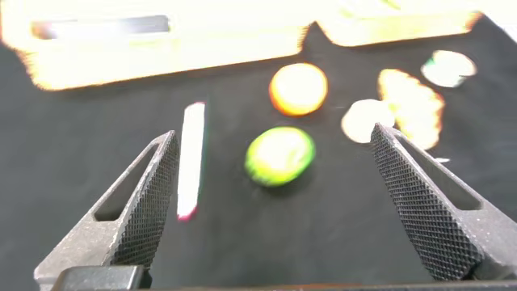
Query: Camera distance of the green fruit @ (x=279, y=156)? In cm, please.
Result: 29 centimetres
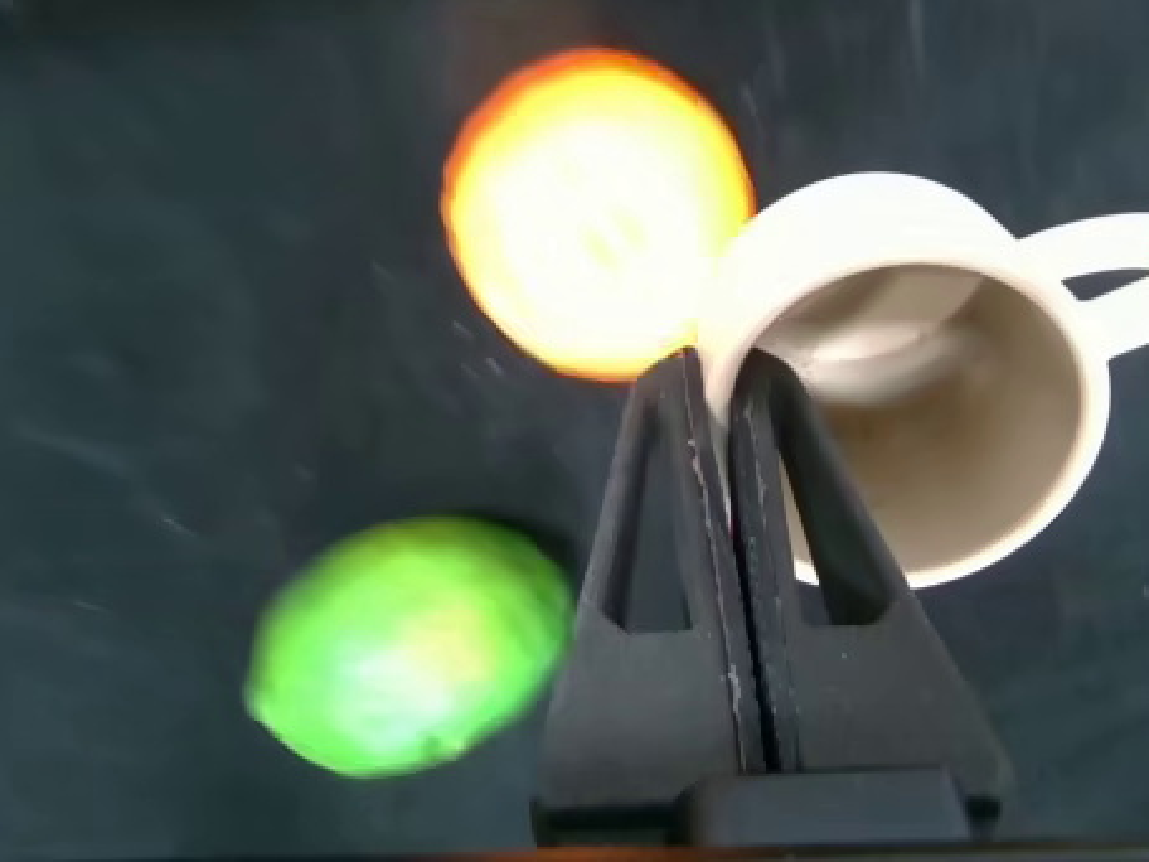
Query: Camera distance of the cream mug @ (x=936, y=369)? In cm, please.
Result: 13 centimetres
